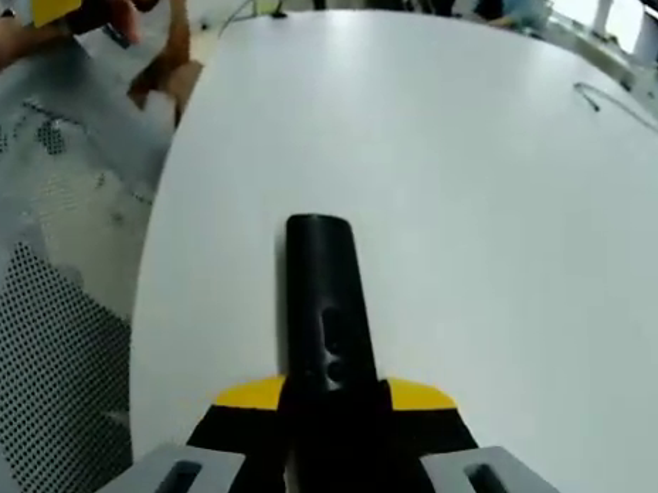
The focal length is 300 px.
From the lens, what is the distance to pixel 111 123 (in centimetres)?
18.0

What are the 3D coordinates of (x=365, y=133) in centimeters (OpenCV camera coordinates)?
(3.0, -9.2, 23.3)

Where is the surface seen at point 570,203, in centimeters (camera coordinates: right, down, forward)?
(20.4, -3.4, 19.1)

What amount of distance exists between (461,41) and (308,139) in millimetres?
459

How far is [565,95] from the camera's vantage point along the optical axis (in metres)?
0.335

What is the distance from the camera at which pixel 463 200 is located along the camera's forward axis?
0.190 metres

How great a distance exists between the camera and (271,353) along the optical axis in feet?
0.443

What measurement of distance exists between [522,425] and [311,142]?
0.237m

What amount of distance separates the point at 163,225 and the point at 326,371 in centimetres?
14.5

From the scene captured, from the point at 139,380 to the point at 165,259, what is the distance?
7.5 centimetres

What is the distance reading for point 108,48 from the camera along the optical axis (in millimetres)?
504

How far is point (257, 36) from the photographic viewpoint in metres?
0.425

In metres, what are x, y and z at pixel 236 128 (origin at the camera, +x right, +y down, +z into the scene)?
(-0.082, -0.104, 0.241)

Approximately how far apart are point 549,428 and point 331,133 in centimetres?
25.4

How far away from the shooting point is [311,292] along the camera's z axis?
0.403ft

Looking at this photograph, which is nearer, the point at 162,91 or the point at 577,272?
the point at 577,272

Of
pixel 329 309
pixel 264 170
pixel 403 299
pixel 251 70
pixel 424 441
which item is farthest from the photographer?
pixel 251 70

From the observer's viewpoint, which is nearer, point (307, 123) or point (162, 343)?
point (162, 343)

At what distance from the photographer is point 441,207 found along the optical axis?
186mm

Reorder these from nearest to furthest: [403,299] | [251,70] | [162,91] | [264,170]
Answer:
[403,299], [264,170], [251,70], [162,91]

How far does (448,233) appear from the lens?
0.571 ft

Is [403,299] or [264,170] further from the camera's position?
[264,170]

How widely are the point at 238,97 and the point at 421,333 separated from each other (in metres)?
0.281
